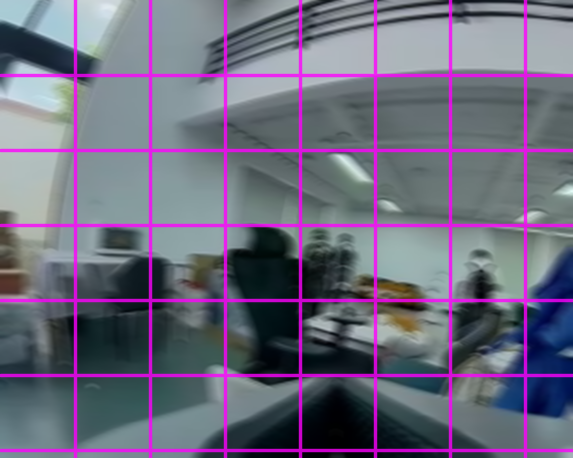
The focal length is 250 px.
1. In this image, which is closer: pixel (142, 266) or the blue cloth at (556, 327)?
The blue cloth at (556, 327), I think.
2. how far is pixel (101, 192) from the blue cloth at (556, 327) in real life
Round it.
Around 3.3 m.
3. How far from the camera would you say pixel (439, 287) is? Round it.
Maybe 4.4 m.
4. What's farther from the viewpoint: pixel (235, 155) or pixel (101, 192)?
It's pixel (235, 155).
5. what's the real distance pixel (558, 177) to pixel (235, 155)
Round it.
4.8 m or so.
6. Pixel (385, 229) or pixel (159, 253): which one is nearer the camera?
Should be pixel (159, 253).
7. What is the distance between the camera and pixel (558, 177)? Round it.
Estimated at 2.4 m.
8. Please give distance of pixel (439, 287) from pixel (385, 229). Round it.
Roughly 1.6 m.
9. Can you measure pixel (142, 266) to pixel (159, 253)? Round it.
About 1.5 m, straight-line.
